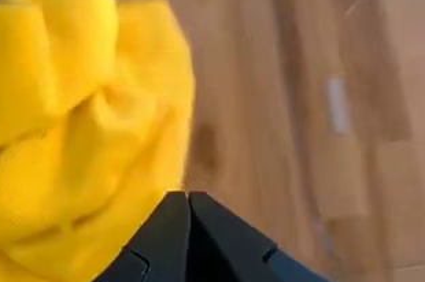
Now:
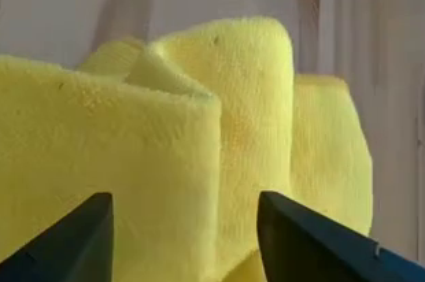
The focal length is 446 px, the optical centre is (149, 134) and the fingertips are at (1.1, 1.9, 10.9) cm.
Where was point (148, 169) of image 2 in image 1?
[2, 52]
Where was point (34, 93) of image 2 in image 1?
out of view
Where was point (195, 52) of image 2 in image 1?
out of view
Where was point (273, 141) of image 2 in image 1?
[98, 36]
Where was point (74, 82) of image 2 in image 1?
out of view
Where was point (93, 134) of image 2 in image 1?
out of view
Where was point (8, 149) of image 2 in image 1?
out of view
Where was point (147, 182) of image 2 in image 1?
[3, 60]
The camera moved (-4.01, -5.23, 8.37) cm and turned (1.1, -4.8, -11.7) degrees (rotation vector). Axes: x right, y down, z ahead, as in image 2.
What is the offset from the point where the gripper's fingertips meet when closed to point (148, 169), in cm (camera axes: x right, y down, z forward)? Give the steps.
In image 1: (2, 52)
Lens distortion: small
With the camera's turn undone = (2, 52) rotated by (-1.1, 4.8, 11.7) degrees = (61, 39)
Disparity in y = 39 − 169 = -130 px
Pixels from centre = 39 − 134 = -95 px
Depth = (focal length × move down − pixels from centre × move ahead) ÷ disparity = (446 × (-5.23) − (-95) × 8.37) ÷ (-130) = (-2332.58 − (-795.15)) ÷ (-130) = -1537.43 ÷ (-130) = 11.8 cm
Right of the camera = (x − centre x) × depth ÷ focal length = (148 − 149) × 11.8 ÷ 446 = 0.0 cm
Down from the camera = (y − centre y) × depth ÷ focal length = (169 − 134) × 11.8 ÷ 446 = 0.9 cm
Offset = (right, down, depth) − fingertips = (0.0, 0.9, 11.8) − (1.1, 1.9, 10.9) = (-1.1, -1.0, 0.9) cm
Between the fingers? maybe
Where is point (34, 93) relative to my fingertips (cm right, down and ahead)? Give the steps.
In image 1: out of view, so can't triangulate
Depth by eye ≈ 12.2 cm
Right of the camera = (x − centre x) × depth ÷ focal length = (34 − 149) × 12.2 ÷ 446 = -3.1 cm
Down from the camera = (y − centre y) × depth ÷ focal length = (93 − 134) × 12.2 ÷ 446 = -1.1 cm
Offset = (right, down, depth) − fingertips = (-3.1, -1.1, 12.2) − (1.1, 1.9, 10.9) = (-4.2, -3.0, 1.3) cm
Between the fingers? no
